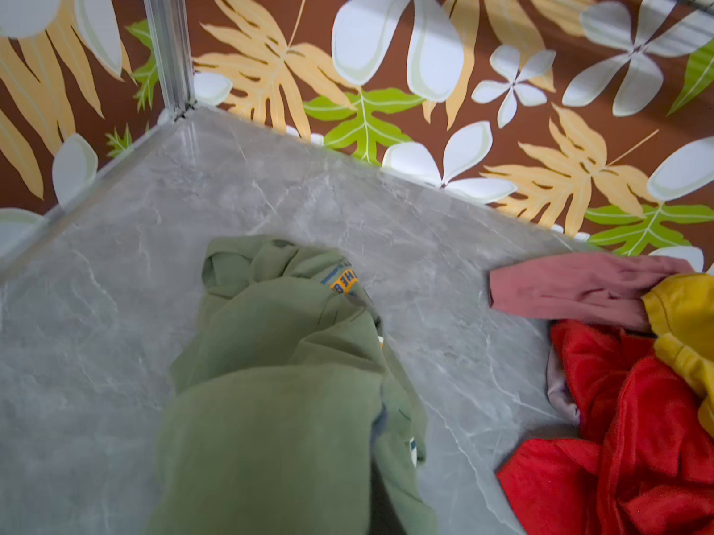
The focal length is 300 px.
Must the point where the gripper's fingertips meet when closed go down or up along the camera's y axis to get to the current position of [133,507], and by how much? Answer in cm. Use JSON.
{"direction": "down", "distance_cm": 10.2}

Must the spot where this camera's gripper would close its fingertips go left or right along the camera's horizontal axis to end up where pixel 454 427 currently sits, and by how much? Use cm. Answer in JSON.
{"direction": "right", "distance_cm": 9.8}

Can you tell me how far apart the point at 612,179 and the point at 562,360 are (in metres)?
0.317

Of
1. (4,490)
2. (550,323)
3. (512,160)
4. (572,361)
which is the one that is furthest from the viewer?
(512,160)

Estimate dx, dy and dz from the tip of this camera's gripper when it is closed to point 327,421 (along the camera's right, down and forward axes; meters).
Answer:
(-0.001, -0.009, -0.010)

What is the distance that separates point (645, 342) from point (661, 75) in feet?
1.023

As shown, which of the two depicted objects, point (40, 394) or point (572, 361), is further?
point (572, 361)

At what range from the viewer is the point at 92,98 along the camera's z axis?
1.138 feet

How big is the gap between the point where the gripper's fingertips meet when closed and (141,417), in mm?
213

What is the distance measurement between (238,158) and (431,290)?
31.7 centimetres

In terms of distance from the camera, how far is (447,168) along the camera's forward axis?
0.526 m

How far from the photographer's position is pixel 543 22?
37.4 cm

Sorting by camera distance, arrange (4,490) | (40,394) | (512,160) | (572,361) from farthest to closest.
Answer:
(512,160), (572,361), (40,394), (4,490)

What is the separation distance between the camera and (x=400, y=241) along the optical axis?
16.36 inches

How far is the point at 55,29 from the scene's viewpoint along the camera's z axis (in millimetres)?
282

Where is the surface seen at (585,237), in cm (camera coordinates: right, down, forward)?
(41.3, -5.2, 57.6)

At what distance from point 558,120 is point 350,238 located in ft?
1.123

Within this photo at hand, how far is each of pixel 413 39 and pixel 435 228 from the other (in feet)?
0.786

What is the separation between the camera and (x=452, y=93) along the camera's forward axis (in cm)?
44.3

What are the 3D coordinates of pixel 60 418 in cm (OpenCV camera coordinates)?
(-21.9, 10.4, 20.5)

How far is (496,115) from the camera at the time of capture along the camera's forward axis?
1.495ft

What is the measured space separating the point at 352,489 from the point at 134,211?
37.4cm

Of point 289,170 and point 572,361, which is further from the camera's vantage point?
point 289,170

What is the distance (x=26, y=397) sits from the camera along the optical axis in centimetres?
20.5

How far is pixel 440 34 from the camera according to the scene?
15.59 inches

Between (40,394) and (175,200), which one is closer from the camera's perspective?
(40,394)

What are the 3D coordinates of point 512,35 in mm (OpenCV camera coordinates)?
(193, -272, 388)
